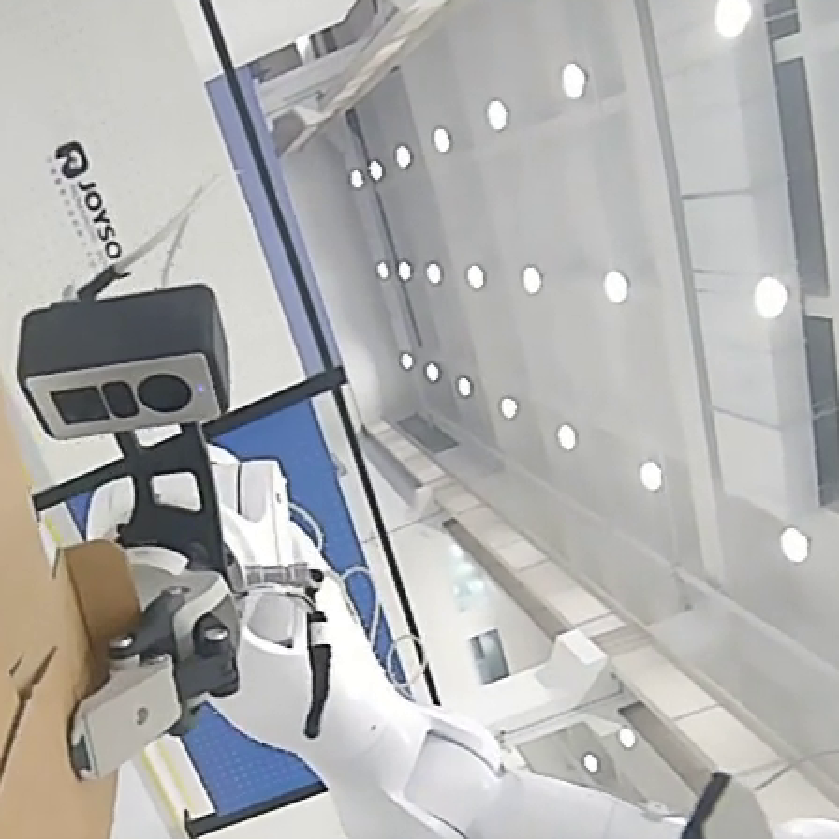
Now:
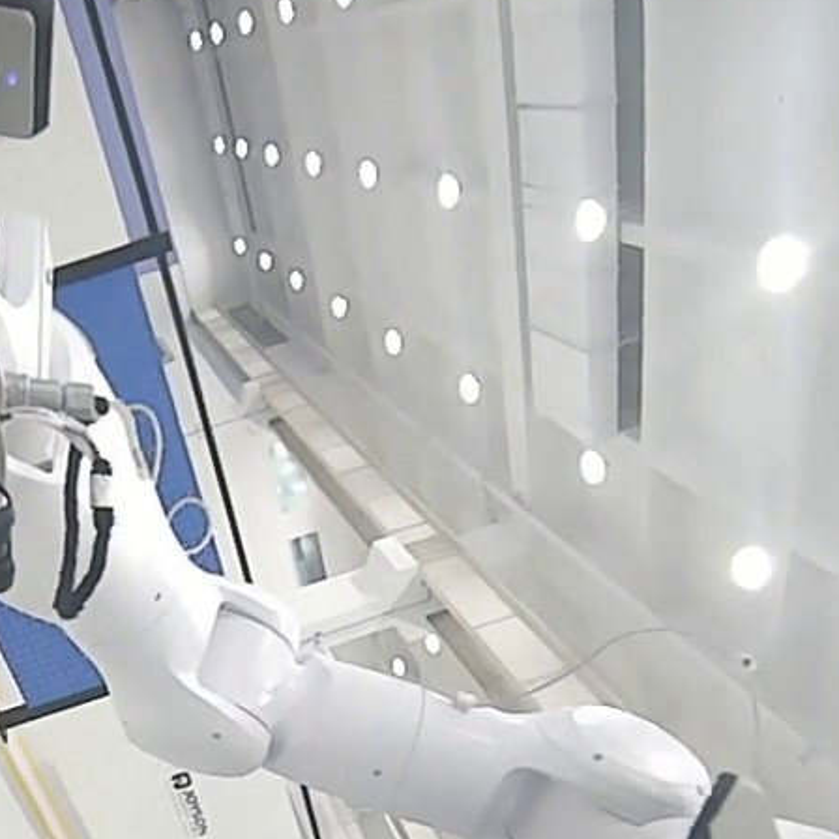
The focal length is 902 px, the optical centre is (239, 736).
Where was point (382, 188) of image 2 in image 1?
[548, 291]
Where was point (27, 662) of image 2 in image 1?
[217, 770]
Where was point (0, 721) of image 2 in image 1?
[192, 830]
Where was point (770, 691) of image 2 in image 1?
out of view
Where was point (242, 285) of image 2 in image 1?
[410, 397]
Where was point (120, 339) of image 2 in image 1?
[299, 462]
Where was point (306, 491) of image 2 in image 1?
[484, 589]
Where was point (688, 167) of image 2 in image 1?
out of view
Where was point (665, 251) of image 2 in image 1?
out of view
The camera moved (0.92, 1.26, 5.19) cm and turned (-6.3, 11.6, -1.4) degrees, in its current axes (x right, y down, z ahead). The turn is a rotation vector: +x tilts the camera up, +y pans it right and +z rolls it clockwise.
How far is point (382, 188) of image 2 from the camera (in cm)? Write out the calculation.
Match in image 1: (548, 291)
Lens distortion: too large to triangulate
Depth by eye ≈ 571.4 cm
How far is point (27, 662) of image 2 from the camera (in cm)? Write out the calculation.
Match in image 1: (217, 770)
Lens distortion: small
With the camera's turn undone = (217, 770) rotated by (6.3, -11.6, 1.4) degrees = (31, 667)
Parallax in y = 667 - 662 = 5 px, too small to triangulate
Depth by eye ≈ 353.2 cm
